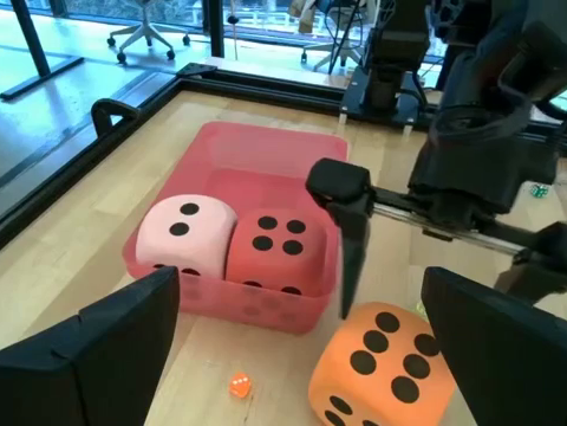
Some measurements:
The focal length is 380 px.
Q1. What's the distance to the spot at pixel (x=311, y=21) from the camera position in millimetres? Leave out the unit.
A1. 2762

Q2. For this image, determine the depth of the spot at pixel (x=200, y=179). In millimetres, please. Leave out the unit.
A2. 487

Q3. Need depth of the spot at pixel (x=21, y=59) from the camera. In millimetres, please. Leave out the unit.
A3. 2784

Q4. Given the spot at pixel (x=11, y=62) and the spot at pixel (x=365, y=185), return the one closer to the camera.
A4. spot at pixel (x=365, y=185)

Q5. Is the spot at pixel (x=327, y=187) more than 400 mm from where the picture was taken?
A5. No

Q6. Work out how far the spot at pixel (x=359, y=326) is from the camera's viewpoint. In millimetres, please. Leave out the unit.
A6. 268

